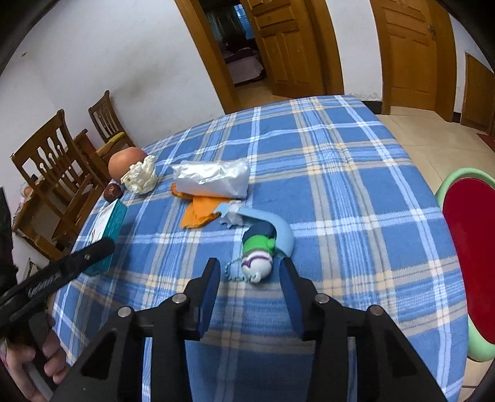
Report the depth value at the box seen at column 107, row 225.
It's roughly 16 cm from the lens.
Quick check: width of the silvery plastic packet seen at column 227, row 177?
Around 3 cm across.
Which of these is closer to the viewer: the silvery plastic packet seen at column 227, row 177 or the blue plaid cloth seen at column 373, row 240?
Looks like the blue plaid cloth.
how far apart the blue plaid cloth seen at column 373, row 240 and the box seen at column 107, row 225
About 25 cm apart.
